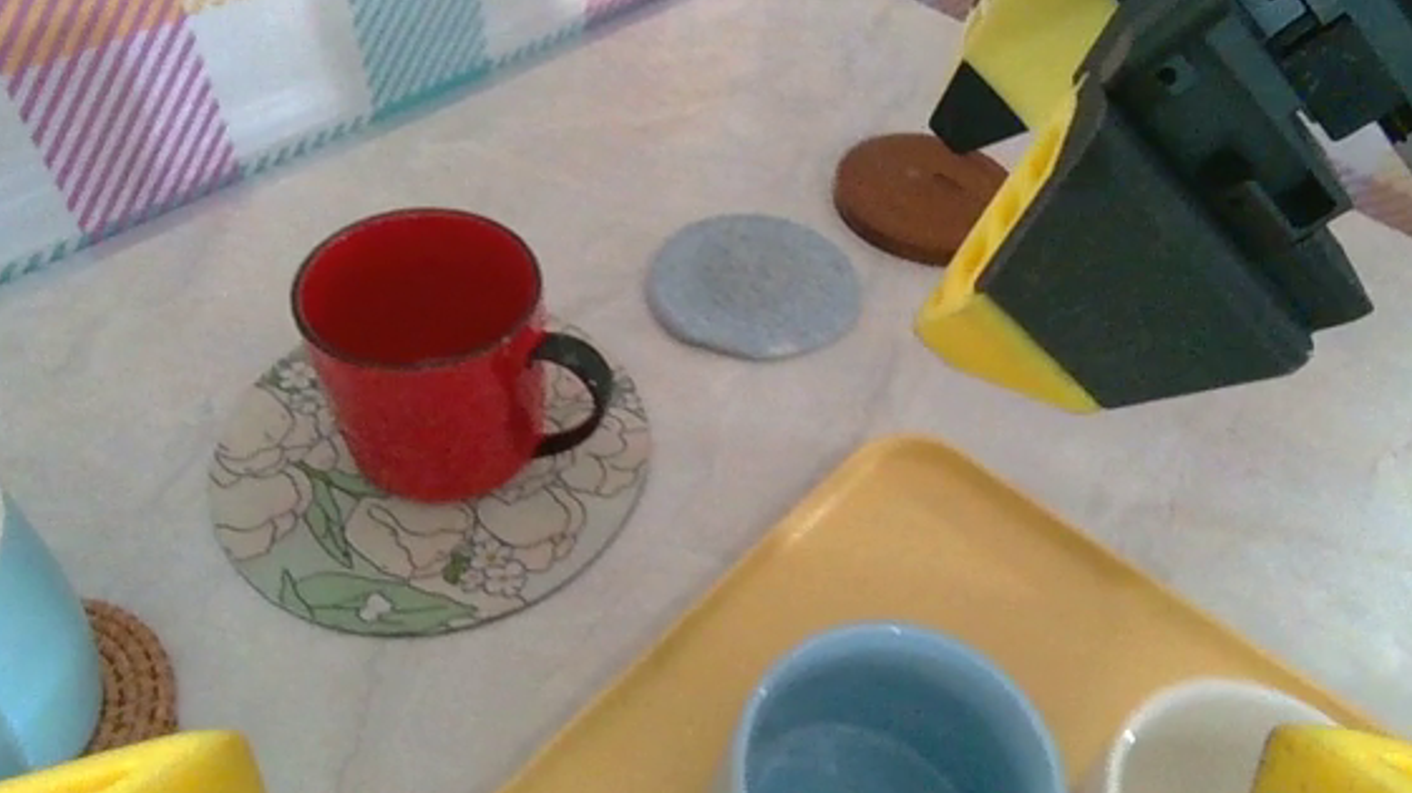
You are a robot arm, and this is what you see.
Is the grey-blue coaster located at [751, 285] narrow enough to fit in the gripper, which opens to 5 cm?
No
How must the grey-blue coaster located at [751, 285] translate in the camera frame (left/right, up/down, forward/back) to arrive where the brown coaster located at [917, 200] is? (Unit: centimetres)
9.4 to the right; 5.6 up; 5.5 forward
